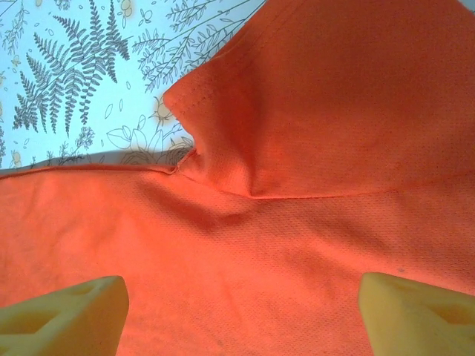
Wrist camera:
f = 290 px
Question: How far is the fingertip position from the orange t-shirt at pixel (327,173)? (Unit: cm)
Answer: 7.8

